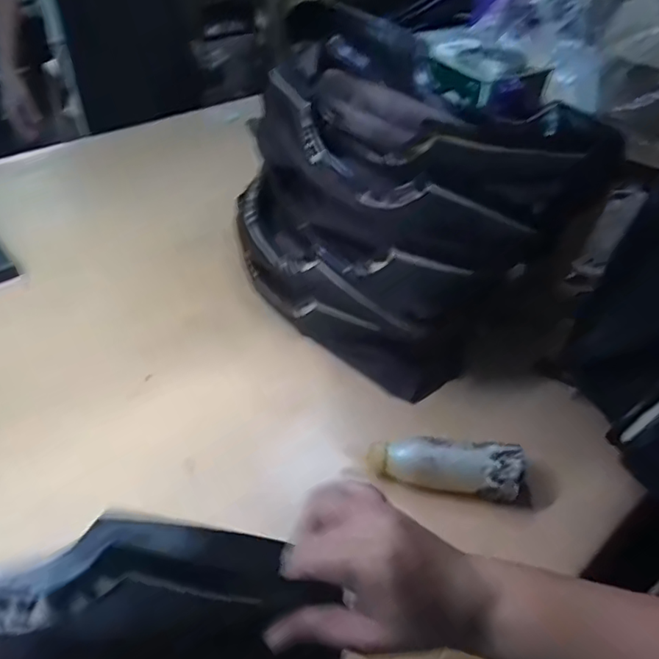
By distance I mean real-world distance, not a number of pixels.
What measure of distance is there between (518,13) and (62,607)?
0.857 meters

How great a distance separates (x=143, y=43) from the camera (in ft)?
4.135

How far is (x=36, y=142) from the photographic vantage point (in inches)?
53.69

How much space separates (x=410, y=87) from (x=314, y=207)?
0.158 metres

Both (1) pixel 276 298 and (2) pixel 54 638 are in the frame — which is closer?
(2) pixel 54 638

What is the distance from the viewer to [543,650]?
0.995 ft

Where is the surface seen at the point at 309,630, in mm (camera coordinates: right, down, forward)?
(-10, 148, 279)

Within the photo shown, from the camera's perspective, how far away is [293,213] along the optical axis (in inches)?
23.18

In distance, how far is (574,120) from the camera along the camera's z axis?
50.3 cm

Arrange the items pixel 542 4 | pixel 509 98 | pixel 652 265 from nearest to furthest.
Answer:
pixel 509 98
pixel 652 265
pixel 542 4

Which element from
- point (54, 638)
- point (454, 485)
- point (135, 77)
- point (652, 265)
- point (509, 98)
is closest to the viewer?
point (54, 638)

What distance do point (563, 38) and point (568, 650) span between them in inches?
26.30

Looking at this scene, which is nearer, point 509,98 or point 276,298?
point 509,98

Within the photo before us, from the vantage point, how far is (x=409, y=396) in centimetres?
56.2

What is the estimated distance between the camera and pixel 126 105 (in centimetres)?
132.5

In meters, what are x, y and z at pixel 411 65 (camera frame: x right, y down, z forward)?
(0.082, -0.264, 0.567)

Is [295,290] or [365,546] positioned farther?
[295,290]

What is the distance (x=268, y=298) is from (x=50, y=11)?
1.064 metres

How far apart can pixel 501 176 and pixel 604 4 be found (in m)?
0.334

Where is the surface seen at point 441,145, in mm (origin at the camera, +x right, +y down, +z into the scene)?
(89, -145, 449)

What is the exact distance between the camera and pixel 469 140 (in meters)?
0.436

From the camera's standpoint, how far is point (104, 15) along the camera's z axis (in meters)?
1.220

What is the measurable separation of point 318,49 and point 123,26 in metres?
0.870
